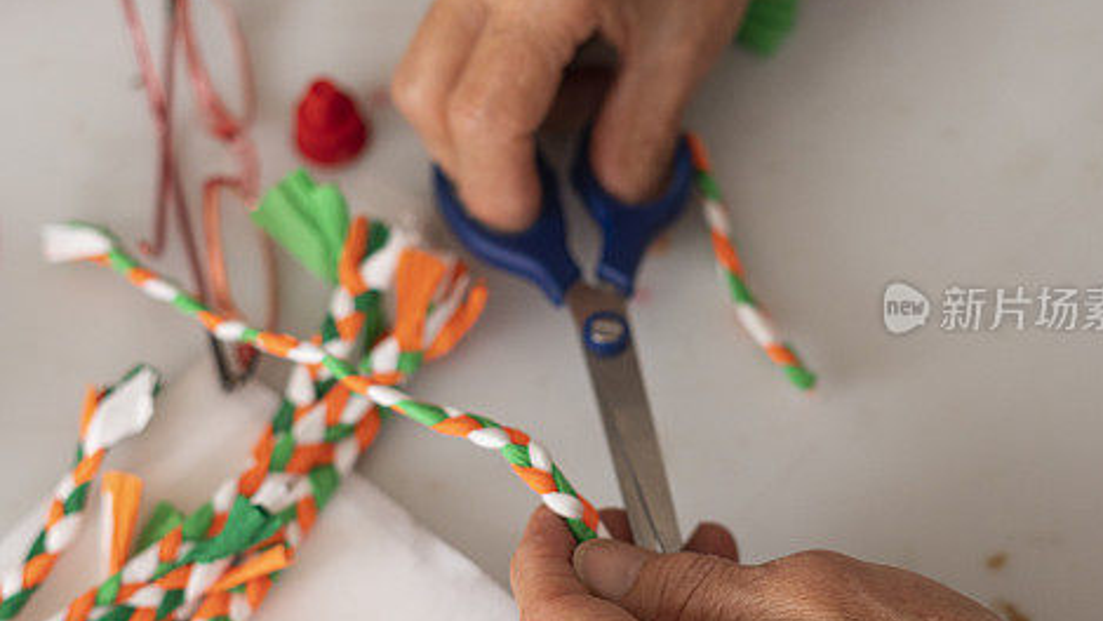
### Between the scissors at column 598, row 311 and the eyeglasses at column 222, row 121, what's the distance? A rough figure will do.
12 cm

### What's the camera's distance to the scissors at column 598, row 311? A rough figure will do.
70 cm

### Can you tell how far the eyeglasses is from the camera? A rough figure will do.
75 cm

